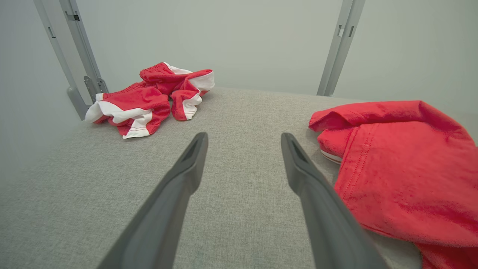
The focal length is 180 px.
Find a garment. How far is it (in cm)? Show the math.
Location: (133, 107)
Edges: (92, 122), (213, 76)
Apparent size = sqrt((213 - 92)^2 + (122 - 76)^2) = 129 px
True size ≈ 21.9 cm
Distance = focal length * true size / apparent size = 180 * 21.9 / 129 = 30.6 cm
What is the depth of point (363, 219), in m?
0.171
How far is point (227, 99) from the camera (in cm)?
38.5
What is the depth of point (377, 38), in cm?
60.6
